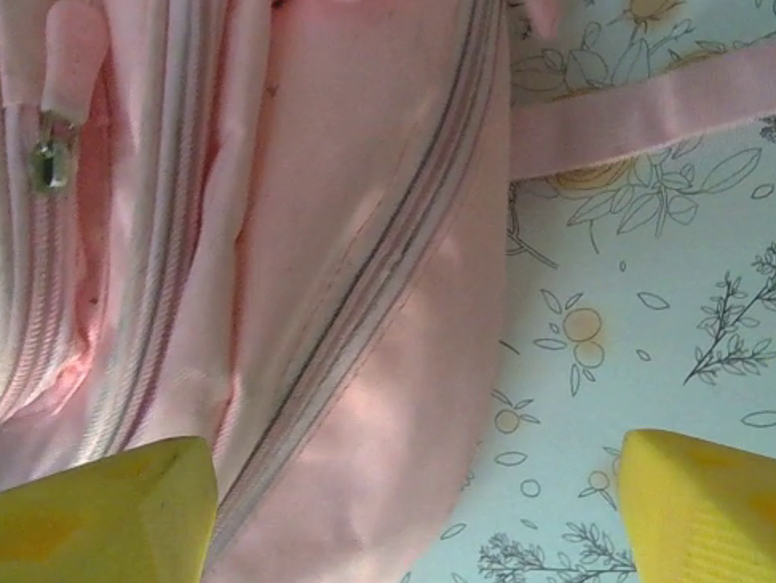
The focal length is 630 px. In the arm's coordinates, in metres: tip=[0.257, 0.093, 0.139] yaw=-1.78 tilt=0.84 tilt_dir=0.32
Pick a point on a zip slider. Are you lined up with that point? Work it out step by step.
Zip slider: at (75, 26)
Where the gripper would land if lowered vertically: (604, 422)
Offset right in the image ≈ -0.079 m
Offset up in the image ≈ 0.092 m
Image right, in the arm's axes = (cos(yaw), sin(yaw)) = (cos(-1.78), sin(-1.78)) = (-0.208, -0.978)
Image up, in the arm's axes = (-sin(yaw), cos(yaw)) = (0.978, -0.208)
Move = offset right · image right + offset up · image up = -0.079 · (-0.208, -0.978) + 0.092 · (0.978, -0.208) = (0.106, 0.058) m
Goal = tip + move = (0.257, 0.093) + (0.106, 0.058) = (0.363, 0.151) m
Distance to move = √(0.106² + 0.058²) = 0.121 m
Lined up (within 0.02 m)? 0.121 ≥ 0.02, so no
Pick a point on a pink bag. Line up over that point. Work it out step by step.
Pink bag: at (200, 190)
Where the gripper would land if lowered vertically: (604, 422)
Offset right in the image ≈ -0.055 m
Offset up in the image ≈ 0.054 m
Image right, in the arm's axes = (cos(yaw), sin(yaw)) = (cos(-1.78), sin(-1.78)) = (-0.208, -0.978)
Image up, in the arm's axes = (-sin(yaw), cos(yaw)) = (0.978, -0.208)
Move = offset right · image right + offset up · image up = -0.055 · (-0.208, -0.978) + 0.054 · (0.978, -0.208) = (0.064, 0.043) m
Goal = tip + move = (0.257, 0.093) + (0.064, 0.043) = (0.321, 0.136) m
Distance to move = √(0.064² + 0.043²) = 0.077 m
Lined up already (within 0.02 m)? 0.077 ≥ 0.02, so no
